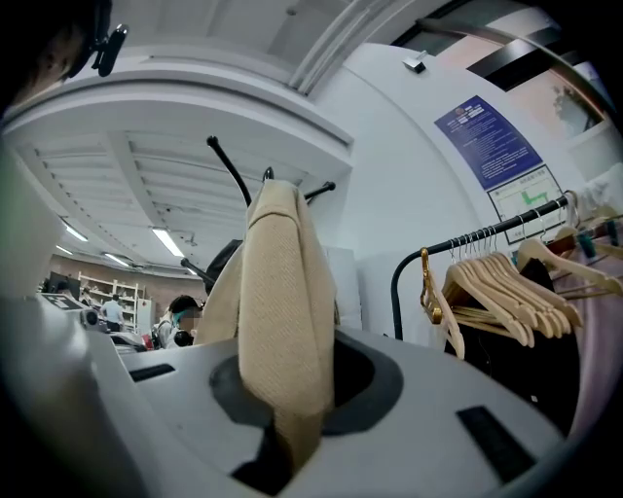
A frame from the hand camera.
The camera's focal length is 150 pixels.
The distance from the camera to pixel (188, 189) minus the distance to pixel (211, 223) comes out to -734 mm.
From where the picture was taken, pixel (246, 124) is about 657 mm away.
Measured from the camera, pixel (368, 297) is 777 mm away.
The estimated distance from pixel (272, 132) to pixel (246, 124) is 157 mm.
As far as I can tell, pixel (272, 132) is 733 mm from the camera.
